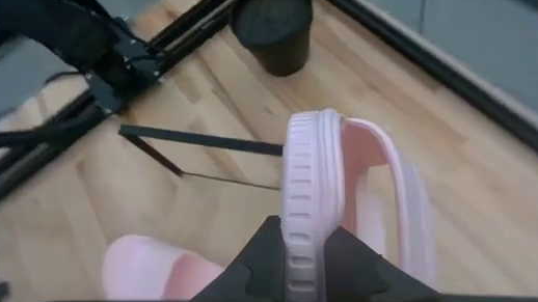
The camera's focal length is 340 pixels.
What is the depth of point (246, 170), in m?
0.496
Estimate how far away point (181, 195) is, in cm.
46.1
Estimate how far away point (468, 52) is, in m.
1.406
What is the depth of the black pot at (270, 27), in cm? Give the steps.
Real span ≈ 11.9 cm
Edge pixels: (230, 22), (310, 31)
Span in pixels = √((310 − 230)² + (31 − 22)²) = 81 px
Distance = focal length × real span / span in pixels = 340 × 11.9 / 81 = 50.0 cm
